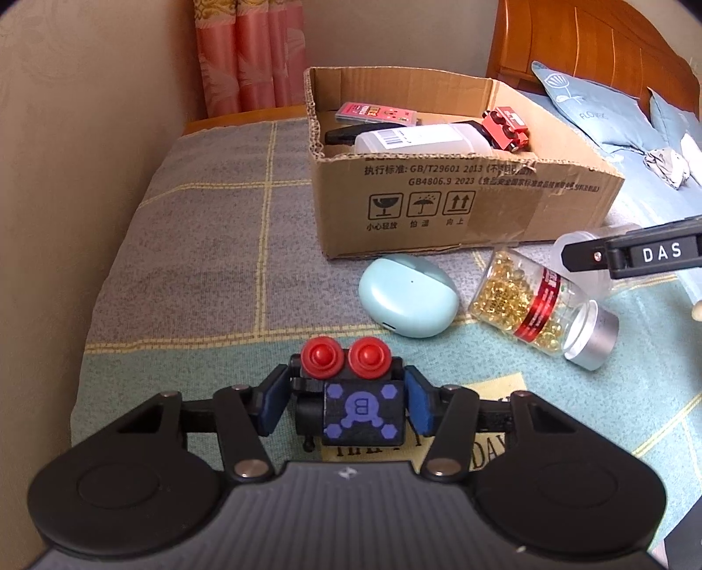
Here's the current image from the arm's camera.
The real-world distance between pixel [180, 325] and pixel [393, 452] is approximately 144mm.
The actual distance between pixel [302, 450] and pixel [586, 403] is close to 171mm.
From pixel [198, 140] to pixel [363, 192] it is 267mm.
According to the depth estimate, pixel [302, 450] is 145mm from the camera.
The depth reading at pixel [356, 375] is 134mm.
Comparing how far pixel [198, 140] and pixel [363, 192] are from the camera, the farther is pixel [198, 140].
